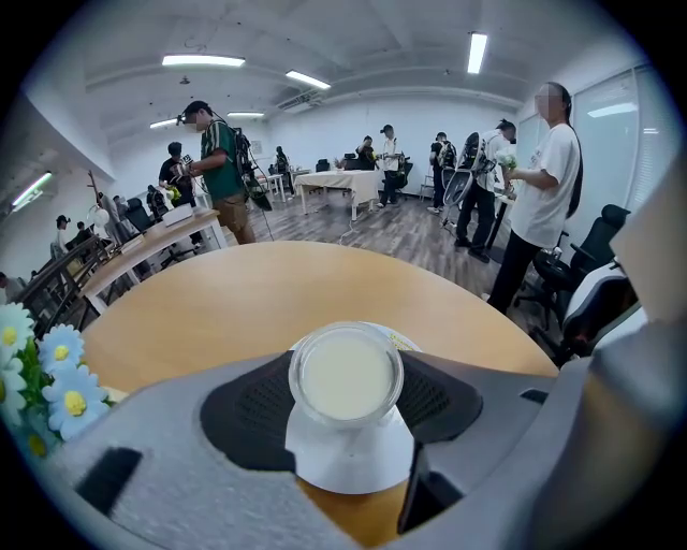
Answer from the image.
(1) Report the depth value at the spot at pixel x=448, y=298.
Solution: 22 centimeters
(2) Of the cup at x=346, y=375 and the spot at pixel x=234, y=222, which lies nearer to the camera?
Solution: the cup at x=346, y=375
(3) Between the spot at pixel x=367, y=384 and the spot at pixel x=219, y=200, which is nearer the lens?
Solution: the spot at pixel x=367, y=384
